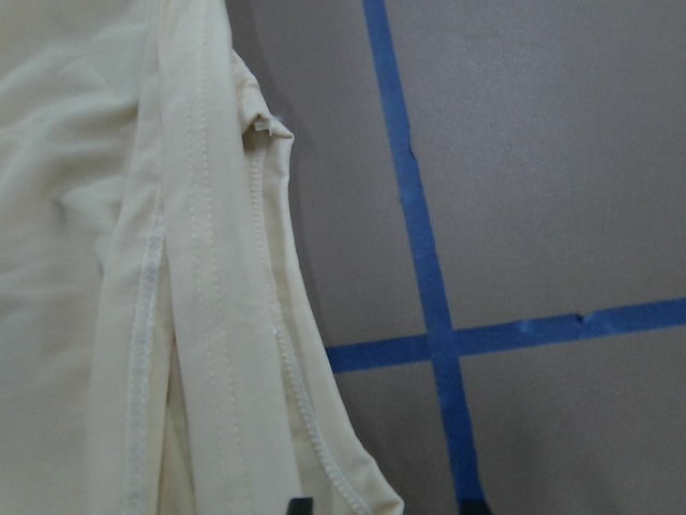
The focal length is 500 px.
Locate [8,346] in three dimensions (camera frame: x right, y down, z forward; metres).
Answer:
(-0.135, 0.036, 0.199)

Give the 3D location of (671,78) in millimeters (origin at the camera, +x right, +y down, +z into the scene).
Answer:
(139, -75, 209)

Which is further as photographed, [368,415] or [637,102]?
[637,102]

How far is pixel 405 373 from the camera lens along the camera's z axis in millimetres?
185

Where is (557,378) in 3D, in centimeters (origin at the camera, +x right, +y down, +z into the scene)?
(7.8, 4.5, 18.1)

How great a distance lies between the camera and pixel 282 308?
195 mm

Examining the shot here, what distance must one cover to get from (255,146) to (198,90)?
0.108ft

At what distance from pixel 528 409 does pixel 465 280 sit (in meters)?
0.052

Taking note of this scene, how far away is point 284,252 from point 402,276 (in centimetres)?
4.8

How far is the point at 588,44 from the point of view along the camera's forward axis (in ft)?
0.709

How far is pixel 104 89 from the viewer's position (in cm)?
22.8

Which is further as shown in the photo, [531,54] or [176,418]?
[531,54]

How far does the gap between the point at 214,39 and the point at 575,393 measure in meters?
0.205

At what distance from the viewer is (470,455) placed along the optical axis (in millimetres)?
175

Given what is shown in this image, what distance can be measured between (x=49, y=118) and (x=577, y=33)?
0.240m

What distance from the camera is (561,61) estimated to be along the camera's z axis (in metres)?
0.215

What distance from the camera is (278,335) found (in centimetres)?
19.1

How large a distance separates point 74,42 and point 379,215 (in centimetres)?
17.0

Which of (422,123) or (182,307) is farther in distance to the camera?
(422,123)

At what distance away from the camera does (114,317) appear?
196 mm

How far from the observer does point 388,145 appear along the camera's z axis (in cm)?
21.0
